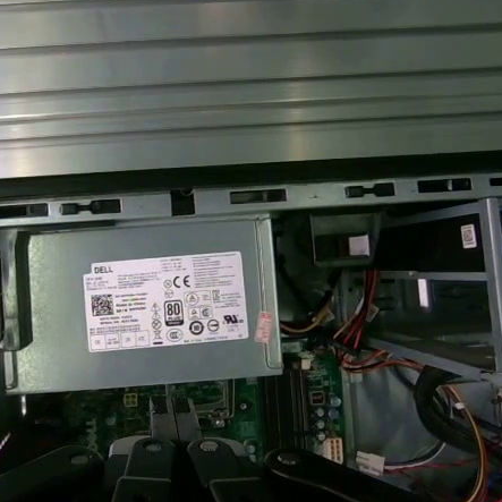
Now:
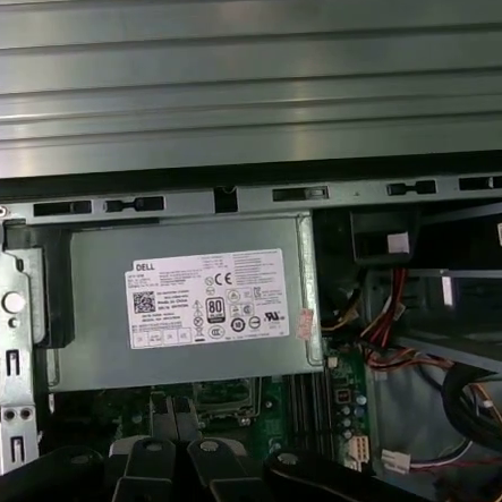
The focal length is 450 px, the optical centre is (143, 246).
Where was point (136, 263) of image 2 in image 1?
[94, 266]
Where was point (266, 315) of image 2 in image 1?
[225, 318]
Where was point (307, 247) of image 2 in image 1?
[266, 250]
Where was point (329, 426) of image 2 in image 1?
[303, 428]
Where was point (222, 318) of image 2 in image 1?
[180, 321]
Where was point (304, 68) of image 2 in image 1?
[280, 69]
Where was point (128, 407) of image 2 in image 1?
[103, 409]
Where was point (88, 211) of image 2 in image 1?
[45, 213]
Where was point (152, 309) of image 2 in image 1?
[110, 312]
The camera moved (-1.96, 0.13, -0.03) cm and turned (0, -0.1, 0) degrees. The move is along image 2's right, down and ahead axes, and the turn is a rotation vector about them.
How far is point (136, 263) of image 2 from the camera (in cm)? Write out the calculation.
In image 1: (94, 266)
Lens distortion: small
Without the rotation = (94, 266) rotated by (0, 0.1, 0) degrees = (95, 266)
Disparity in x = 95 - 136 = -41 px
Pixels from centre = 95 - 143 = -48 px
Depth = (focal length * move right - pixels from centre * move ahead) / disparity = (450 * (-1.96) - (-48) * (-0.03)) / (-41) = (-882 - 1.44) / (-41) = -883.44 / (-41) = 21.5 cm
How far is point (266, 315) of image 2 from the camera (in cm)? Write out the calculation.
In image 1: (225, 318)
Lens distortion: small
Without the rotation = (225, 318) rotated by (0, 0.1, 0) degrees = (226, 318)
Disparity in x = 226 - 266 = -40 px
Pixels from centre = 226 - 143 = 83 px
Depth = (focal length * move right - pixels from centre * move ahead) / disparity = (450 * (-1.96) - 83 * (-0.03)) / (-40) = (-882 - (-2.49)) / (-40) = -879.51 / (-40) = 22.0 cm
